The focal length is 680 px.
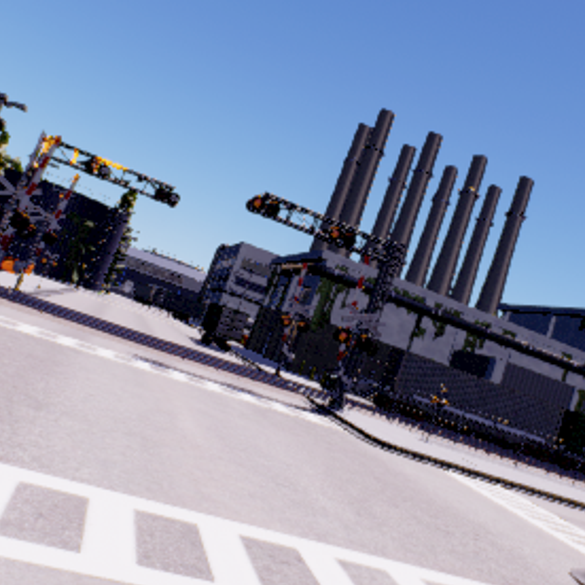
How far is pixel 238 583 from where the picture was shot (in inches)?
301

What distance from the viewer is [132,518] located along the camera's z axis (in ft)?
28.6

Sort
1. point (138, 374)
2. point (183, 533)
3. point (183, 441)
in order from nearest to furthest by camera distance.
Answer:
point (183, 533), point (183, 441), point (138, 374)

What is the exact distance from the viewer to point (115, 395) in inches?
691

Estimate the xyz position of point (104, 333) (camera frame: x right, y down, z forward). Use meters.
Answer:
(-8.63, 1.89, 33.65)

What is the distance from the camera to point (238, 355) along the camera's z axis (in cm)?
5693

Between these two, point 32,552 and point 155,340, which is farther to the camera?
point 155,340

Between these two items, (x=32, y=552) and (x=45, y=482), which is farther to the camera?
(x=45, y=482)

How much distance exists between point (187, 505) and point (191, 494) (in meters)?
0.63

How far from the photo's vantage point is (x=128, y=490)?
387 inches

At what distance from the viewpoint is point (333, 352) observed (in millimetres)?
59357

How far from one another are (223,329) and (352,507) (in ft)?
144

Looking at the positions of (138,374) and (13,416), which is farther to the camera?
(138,374)

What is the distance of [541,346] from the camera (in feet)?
209

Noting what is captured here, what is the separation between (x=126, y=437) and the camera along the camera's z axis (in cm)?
1312

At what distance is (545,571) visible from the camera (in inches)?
523

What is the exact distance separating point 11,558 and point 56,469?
3215 millimetres

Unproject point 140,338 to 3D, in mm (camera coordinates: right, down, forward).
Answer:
(-7457, 2252, 35957)

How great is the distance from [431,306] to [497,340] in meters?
7.02

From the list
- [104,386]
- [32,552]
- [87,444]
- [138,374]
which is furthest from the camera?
[138,374]

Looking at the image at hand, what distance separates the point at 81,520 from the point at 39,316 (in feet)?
83.2

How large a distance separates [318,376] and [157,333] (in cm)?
1320

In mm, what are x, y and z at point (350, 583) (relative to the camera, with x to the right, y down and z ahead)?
(797, 3686, 8815)
